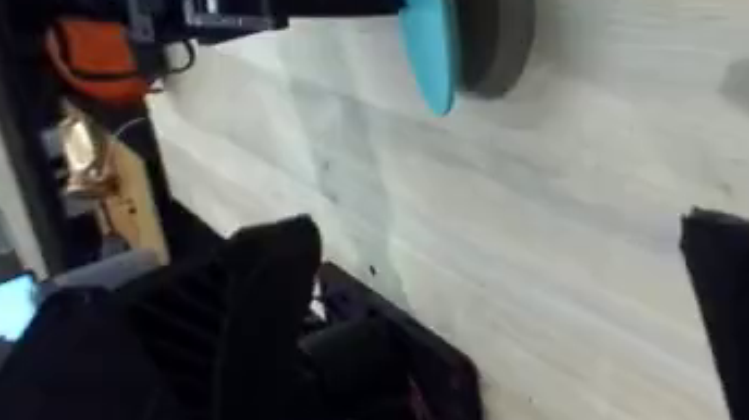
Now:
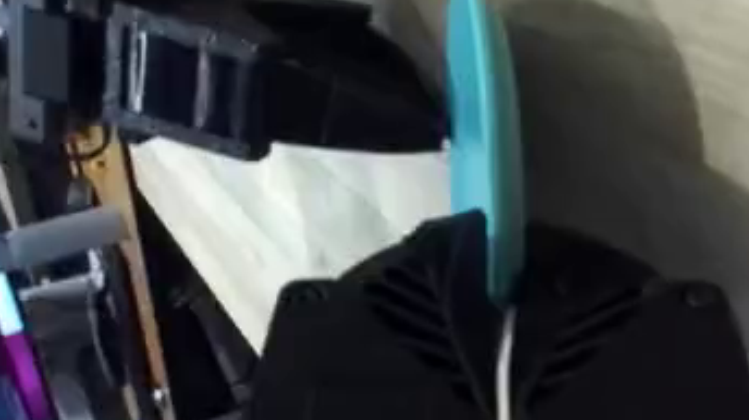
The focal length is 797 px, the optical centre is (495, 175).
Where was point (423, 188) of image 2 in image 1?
[386, 64]
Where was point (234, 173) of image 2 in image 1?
[253, 132]
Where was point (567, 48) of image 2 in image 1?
out of view
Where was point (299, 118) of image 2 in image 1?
out of view
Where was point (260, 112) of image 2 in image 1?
out of view
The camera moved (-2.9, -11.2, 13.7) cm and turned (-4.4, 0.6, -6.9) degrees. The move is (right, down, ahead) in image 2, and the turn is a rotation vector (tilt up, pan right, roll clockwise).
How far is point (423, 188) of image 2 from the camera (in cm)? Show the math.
In image 1: (386, 64)
Lens distortion: small
Corrected for the turn = (386, 64) rotated by (4.4, -0.6, 6.9) degrees = (394, -12)
Parallax in y = -12 - 188 = -200 px
Pixels from centre = -12 - 175 = -187 px
Depth = (focal length * move down - pixels from centre * move ahead) / parallax = (797 * (-11.2) - (-187) * 13.7) / (-200) = (-8926.4 - (-2561.9)) / (-200) = -6364.5 / (-200) = 31.8 cm
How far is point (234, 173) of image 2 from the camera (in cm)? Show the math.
In image 1: (253, 132)
Lens distortion: small
Corrected for the turn = (253, 132) rotated by (4.4, -0.6, 6.9) degrees = (252, 40)
Parallax in y = 40 - 173 = -133 px
Pixels from centre = 40 - 175 = -135 px
Depth = (focal length * move down - pixels from centre * move ahead) / parallax = (797 * (-11.2) - (-135) * 13.7) / (-133) = (-8926.4 - (-1849.5)) / (-133) = -7076.9 / (-133) = 53.2 cm
